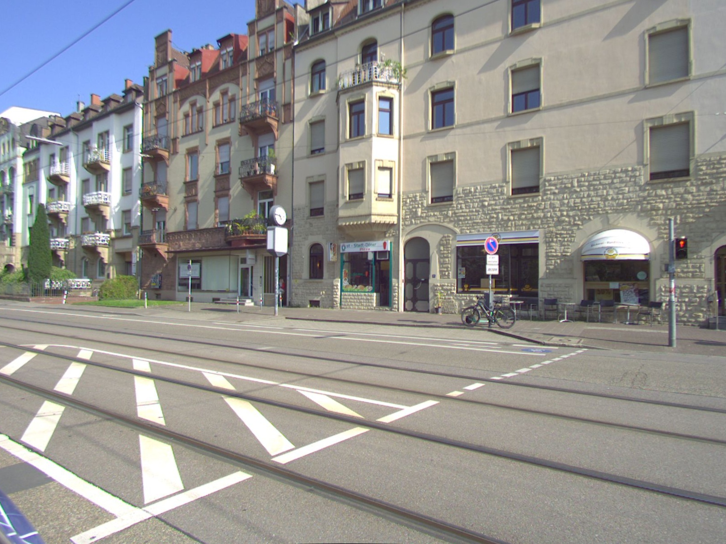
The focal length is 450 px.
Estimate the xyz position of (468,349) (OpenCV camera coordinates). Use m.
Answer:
(2.70, 1.92, 11.64)

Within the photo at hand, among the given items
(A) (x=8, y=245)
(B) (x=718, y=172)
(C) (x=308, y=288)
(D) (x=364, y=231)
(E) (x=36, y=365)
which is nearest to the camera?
(E) (x=36, y=365)

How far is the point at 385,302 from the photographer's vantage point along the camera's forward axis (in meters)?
26.3

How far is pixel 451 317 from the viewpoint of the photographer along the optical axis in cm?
2001

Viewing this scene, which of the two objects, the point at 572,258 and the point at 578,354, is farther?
the point at 572,258

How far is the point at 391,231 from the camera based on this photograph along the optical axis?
74.3ft

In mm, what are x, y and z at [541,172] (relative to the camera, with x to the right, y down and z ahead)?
(7376, -4028, 18918)

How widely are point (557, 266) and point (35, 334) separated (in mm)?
18281

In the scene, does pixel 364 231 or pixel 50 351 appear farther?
pixel 364 231

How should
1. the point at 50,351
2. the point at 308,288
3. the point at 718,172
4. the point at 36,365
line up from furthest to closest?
the point at 308,288 → the point at 718,172 → the point at 50,351 → the point at 36,365

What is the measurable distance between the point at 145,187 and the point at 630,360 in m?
33.3

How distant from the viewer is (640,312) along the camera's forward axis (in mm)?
16694

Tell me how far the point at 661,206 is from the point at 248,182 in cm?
2125

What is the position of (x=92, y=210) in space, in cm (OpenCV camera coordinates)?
(-2396, -528, 3948)

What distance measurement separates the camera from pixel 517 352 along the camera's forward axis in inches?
442

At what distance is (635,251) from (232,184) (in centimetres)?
2321

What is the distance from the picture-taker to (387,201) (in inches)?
882

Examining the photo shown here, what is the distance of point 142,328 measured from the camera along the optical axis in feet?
52.2

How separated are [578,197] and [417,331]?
834 cm

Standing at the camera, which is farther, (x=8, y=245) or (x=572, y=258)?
(x=8, y=245)

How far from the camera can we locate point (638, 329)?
16996 mm

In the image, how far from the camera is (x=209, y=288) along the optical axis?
101 ft

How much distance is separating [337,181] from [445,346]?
1467 centimetres
